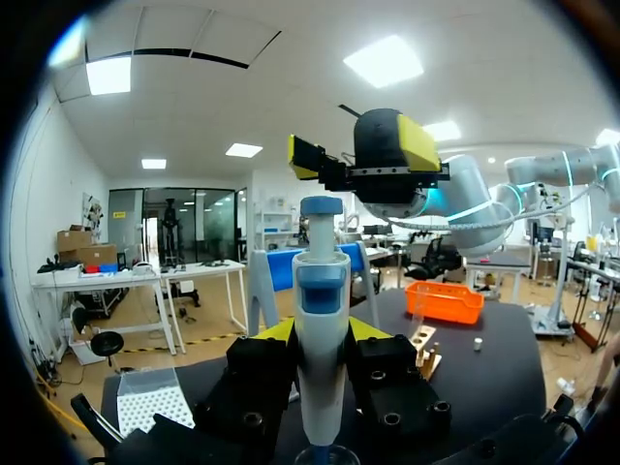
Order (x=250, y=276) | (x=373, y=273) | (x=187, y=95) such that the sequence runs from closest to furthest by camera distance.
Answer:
1. (x=250, y=276)
2. (x=187, y=95)
3. (x=373, y=273)

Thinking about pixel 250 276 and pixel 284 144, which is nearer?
pixel 250 276

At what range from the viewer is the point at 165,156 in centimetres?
308.3

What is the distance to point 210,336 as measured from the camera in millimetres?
1745

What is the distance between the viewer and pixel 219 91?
1672 millimetres

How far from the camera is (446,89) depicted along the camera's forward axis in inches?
59.30

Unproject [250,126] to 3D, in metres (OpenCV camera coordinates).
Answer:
(-1.058, -1.772, 2.662)

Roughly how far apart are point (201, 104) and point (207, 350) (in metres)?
2.78

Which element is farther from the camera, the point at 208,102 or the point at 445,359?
the point at 208,102

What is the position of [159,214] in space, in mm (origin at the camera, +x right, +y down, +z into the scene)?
(-4332, -750, 4291)

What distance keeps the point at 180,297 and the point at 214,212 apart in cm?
337.0

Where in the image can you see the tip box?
(150, 395)

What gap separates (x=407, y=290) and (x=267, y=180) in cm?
508.7

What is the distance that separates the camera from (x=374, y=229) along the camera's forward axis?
5923 millimetres

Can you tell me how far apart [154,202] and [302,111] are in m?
4.68

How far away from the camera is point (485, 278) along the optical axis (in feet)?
9.28

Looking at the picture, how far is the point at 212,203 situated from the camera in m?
5.42

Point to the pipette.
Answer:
(323, 290)

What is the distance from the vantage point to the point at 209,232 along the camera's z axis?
537.1cm
